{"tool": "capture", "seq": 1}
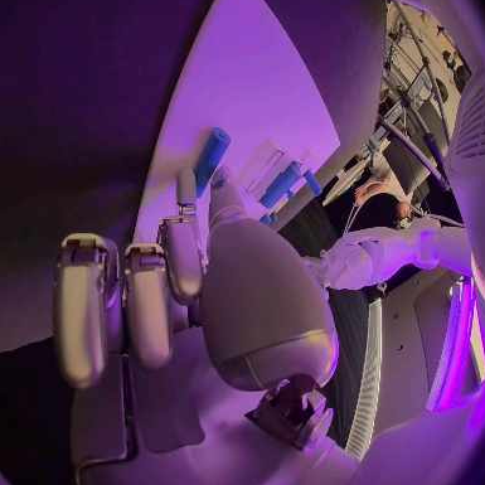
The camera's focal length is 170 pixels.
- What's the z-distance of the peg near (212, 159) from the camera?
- Approximately 11.3 cm
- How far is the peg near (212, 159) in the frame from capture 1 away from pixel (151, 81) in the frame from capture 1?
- Approximately 6.0 cm
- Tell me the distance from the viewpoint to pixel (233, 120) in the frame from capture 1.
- Approximately 11.4 cm
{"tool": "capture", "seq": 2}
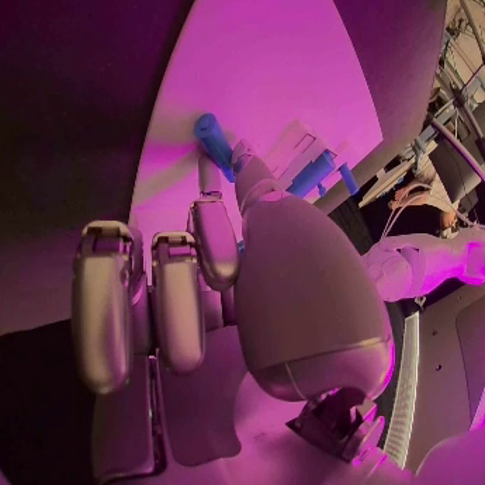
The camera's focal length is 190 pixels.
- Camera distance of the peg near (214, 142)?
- Approximately 10.4 cm
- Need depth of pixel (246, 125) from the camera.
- Approximately 12.3 cm
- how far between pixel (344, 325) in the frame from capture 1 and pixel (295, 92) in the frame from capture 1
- Approximately 220.0 cm
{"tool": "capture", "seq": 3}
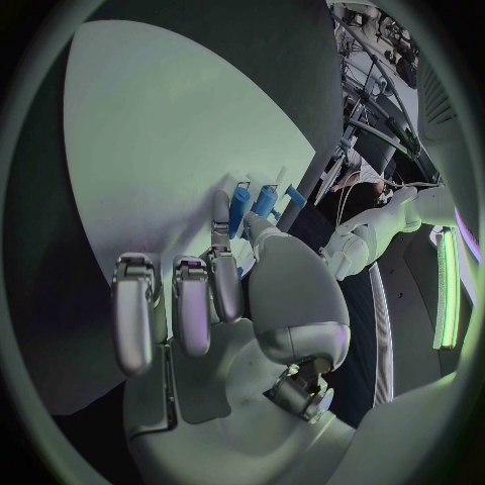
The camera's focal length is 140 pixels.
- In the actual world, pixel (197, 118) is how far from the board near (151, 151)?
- Approximately 3.2 cm
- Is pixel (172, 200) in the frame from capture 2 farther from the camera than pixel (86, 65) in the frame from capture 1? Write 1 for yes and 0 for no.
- 1
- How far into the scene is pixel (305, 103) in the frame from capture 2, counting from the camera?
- Approximately 12.8 cm
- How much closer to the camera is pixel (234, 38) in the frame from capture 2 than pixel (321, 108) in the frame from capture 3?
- 10.8 cm
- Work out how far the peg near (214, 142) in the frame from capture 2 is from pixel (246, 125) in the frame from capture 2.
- Approximately 3.3 cm
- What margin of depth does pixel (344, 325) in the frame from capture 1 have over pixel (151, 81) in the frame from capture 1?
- Approximately 170.5 cm
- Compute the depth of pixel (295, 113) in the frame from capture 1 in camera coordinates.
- Approximately 15.3 cm
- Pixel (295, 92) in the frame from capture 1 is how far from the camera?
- Approximately 12.8 cm
